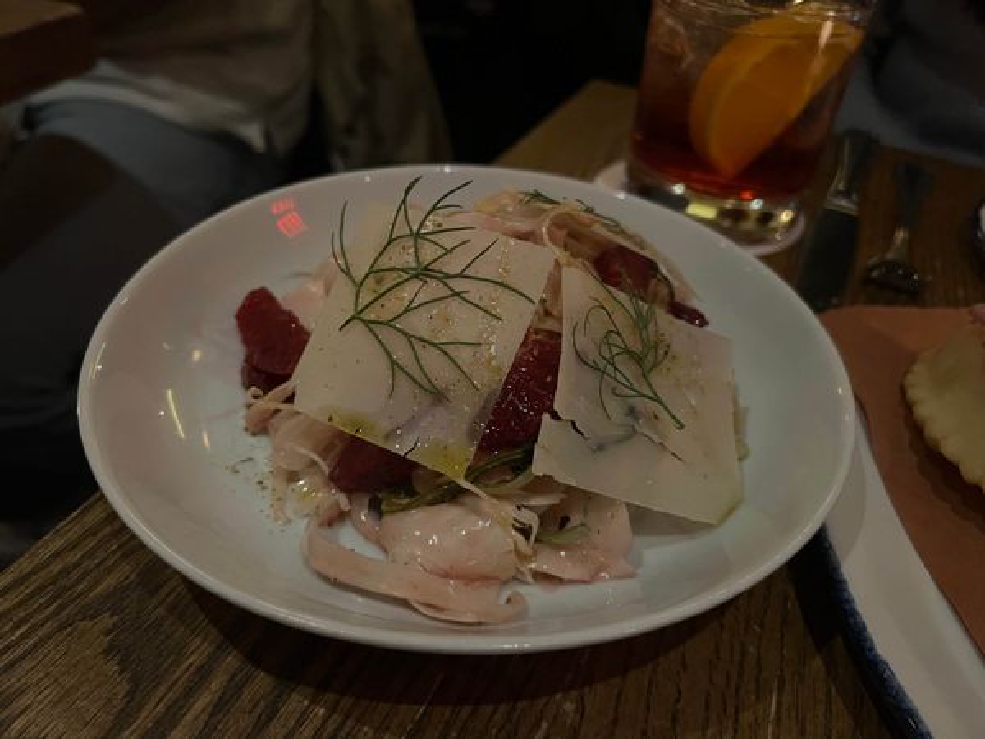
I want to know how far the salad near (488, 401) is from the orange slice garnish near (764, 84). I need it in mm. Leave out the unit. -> 189
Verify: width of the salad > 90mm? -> Yep
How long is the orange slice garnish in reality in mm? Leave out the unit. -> 70
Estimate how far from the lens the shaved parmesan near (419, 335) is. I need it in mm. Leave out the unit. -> 368
